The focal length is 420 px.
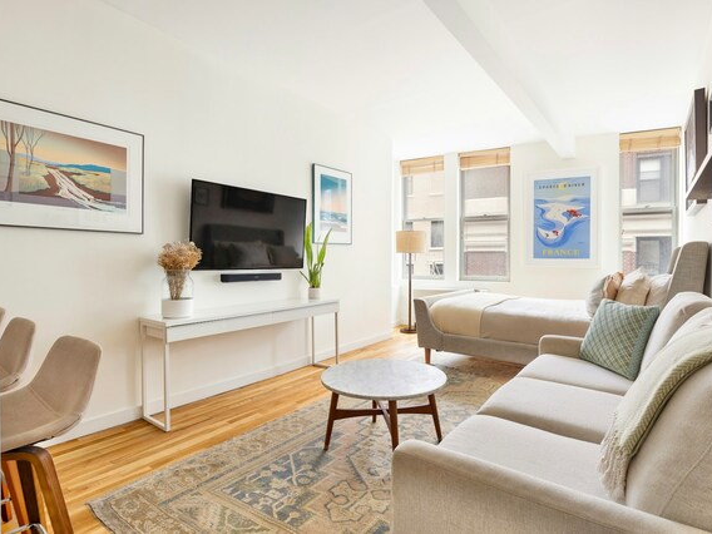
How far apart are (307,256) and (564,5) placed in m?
2.73

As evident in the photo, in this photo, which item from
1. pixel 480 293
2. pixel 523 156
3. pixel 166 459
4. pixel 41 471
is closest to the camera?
pixel 41 471

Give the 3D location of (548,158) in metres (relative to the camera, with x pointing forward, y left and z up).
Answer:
(5.49, -2.49, 1.40)

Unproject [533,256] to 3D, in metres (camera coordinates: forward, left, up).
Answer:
(5.59, -2.33, 0.14)

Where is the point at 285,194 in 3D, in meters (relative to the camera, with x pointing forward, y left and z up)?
(3.87, 0.65, 0.66)

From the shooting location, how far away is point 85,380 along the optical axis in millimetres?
1295

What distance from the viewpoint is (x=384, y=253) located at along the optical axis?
5278 mm

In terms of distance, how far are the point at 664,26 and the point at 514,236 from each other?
3184mm

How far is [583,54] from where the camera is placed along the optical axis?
3116 mm

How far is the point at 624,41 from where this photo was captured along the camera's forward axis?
2.97 metres

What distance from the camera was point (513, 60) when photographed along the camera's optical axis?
289 centimetres

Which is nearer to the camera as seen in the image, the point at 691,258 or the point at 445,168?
the point at 691,258

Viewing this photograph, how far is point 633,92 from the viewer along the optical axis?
12.7 feet

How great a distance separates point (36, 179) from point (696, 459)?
2.97 meters

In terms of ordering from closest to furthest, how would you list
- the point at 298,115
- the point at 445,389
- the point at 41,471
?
the point at 41,471, the point at 445,389, the point at 298,115

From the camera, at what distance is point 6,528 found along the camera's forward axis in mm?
1589

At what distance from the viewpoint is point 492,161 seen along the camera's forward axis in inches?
233

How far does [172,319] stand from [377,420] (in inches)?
57.8

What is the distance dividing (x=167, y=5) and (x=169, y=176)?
1046 millimetres

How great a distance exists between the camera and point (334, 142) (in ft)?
14.7

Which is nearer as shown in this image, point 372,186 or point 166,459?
point 166,459

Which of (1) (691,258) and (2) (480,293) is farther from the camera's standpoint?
(2) (480,293)

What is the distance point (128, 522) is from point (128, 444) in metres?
0.82
